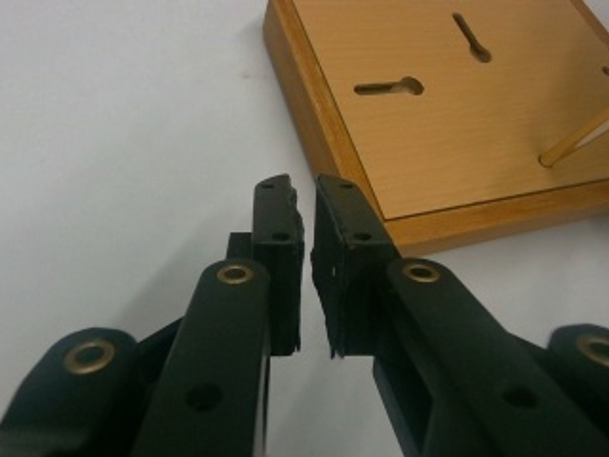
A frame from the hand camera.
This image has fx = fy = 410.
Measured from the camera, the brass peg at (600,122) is 13.9 centimetres away.
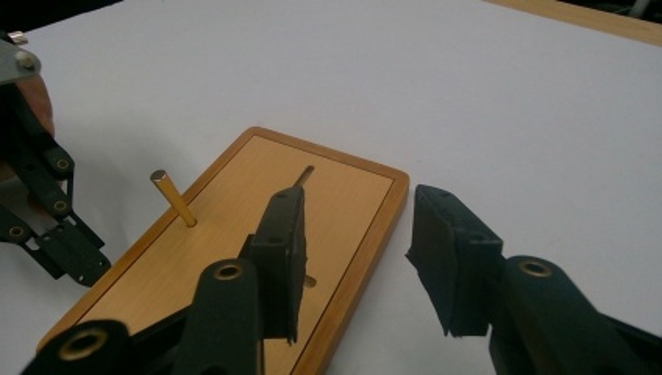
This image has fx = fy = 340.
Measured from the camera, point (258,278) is 7.3 centimetres away.
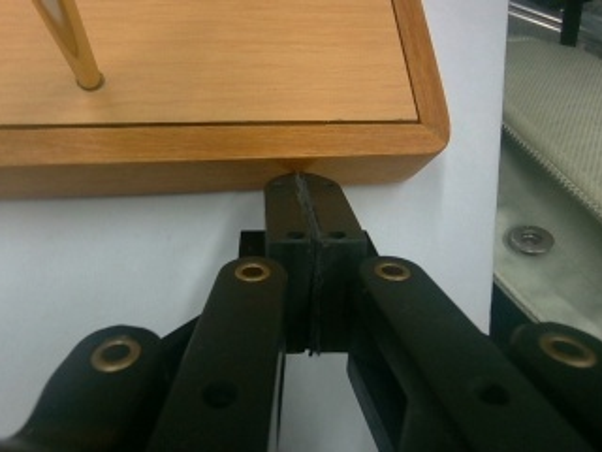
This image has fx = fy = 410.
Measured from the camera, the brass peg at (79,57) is 8.5 centimetres away.
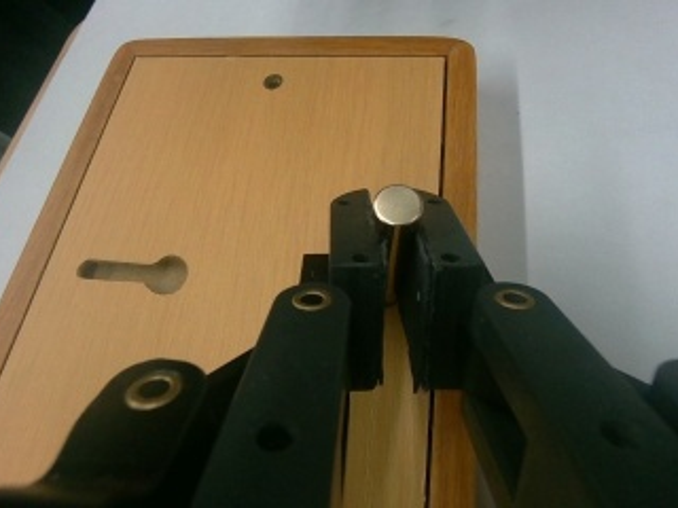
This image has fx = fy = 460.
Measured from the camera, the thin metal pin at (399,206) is 9.3 centimetres away.
